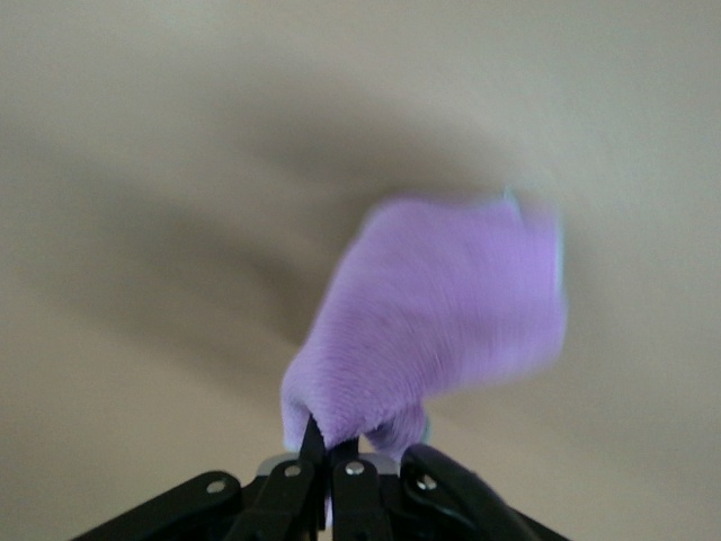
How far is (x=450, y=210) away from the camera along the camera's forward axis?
0.343 meters

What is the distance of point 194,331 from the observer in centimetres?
37.4

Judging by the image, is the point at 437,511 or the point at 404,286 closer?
the point at 437,511

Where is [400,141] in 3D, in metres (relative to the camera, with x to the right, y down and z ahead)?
(0.025, -0.089, 0.297)

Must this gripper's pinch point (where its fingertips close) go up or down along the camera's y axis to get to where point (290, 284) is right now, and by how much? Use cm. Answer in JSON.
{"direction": "up", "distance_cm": 5.0}

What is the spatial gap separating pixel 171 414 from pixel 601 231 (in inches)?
15.39

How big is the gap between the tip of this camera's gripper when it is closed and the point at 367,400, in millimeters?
25

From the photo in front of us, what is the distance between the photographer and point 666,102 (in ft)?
0.852

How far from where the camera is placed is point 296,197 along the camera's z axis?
0.323 m

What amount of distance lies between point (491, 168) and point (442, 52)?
0.081 meters

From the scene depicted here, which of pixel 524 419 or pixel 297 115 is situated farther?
pixel 524 419

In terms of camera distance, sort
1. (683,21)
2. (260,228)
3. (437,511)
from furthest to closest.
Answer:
(260,228)
(683,21)
(437,511)

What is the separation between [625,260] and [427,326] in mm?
149

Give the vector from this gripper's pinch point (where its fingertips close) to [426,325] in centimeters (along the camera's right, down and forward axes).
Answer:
(4.7, -2.9, 8.7)

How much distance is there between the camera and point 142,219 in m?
0.354

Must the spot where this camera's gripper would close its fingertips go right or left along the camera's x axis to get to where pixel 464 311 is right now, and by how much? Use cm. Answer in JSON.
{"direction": "right", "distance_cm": 7.6}

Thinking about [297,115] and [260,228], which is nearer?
[297,115]

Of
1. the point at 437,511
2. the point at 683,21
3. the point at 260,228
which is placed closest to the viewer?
the point at 437,511

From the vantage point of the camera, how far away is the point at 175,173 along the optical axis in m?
0.337

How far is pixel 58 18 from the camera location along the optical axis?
32.2cm

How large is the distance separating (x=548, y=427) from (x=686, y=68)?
0.842ft

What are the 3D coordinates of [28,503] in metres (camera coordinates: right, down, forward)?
(-0.372, 0.257, 0.482)

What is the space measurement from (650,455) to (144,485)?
1.505 feet

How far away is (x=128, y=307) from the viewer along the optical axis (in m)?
0.381

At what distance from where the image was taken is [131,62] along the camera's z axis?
32.0 cm

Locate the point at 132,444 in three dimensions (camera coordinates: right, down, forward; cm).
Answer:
(-22.7, 17.0, 42.6)

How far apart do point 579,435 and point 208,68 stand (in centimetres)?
38.7
